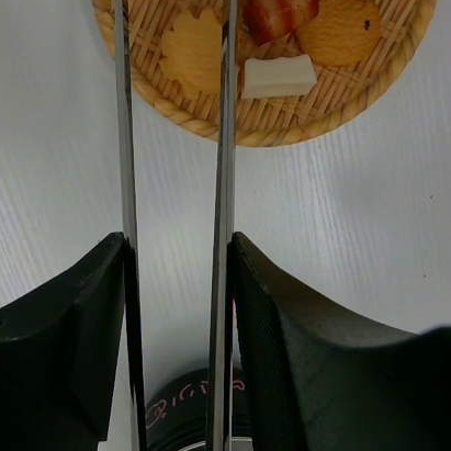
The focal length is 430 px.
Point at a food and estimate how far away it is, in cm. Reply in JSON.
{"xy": [341, 34], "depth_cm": 22.3}
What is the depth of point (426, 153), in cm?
26.0
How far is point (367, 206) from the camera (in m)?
0.268
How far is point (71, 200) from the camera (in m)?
0.264
